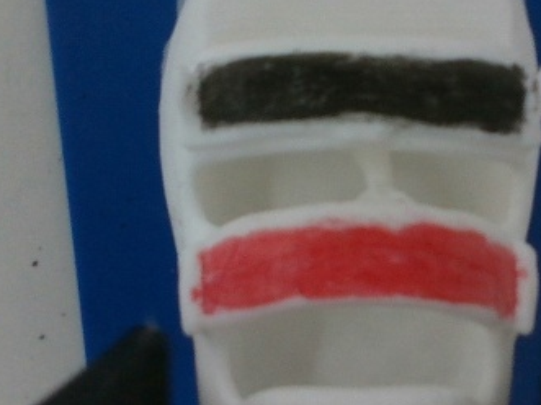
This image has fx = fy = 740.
[request] Which of point (357, 267) and point (69, 59) is the camera farther from?
[reply] Point (69, 59).
[request] In this picture, how far from the camera is the shoe at (357, 149)?
[reply] Around 3.5 inches.
[request] Distance from point (69, 59) to the shoe at (357, 149)?
[reply] Around 2.3 inches.
[request] Which is nearer to the camera, would you say: point (100, 111) or point (303, 296)?
[reply] Point (303, 296).
[request] What is the distance between the camera and point (432, 111)?
[reply] Around 3.5 inches.
